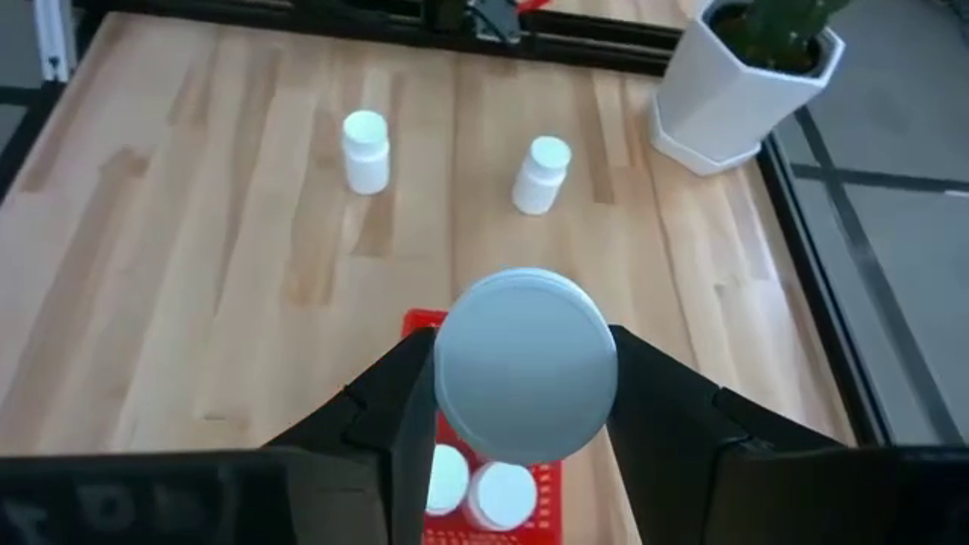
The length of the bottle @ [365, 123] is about 3 inches.
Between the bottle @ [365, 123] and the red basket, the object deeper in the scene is the bottle.
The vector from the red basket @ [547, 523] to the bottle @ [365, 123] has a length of 13 inches.
